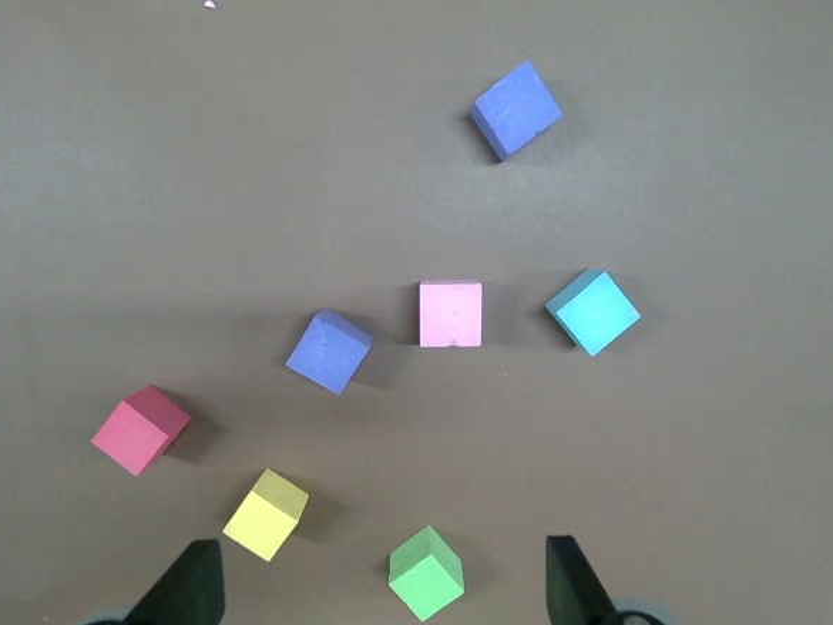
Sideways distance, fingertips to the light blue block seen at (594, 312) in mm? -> 180 millimetres to the right, more or less.
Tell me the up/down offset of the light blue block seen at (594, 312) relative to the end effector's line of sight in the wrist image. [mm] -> About 47 millimetres up.
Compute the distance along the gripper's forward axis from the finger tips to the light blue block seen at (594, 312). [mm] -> That'd be 372 millimetres.
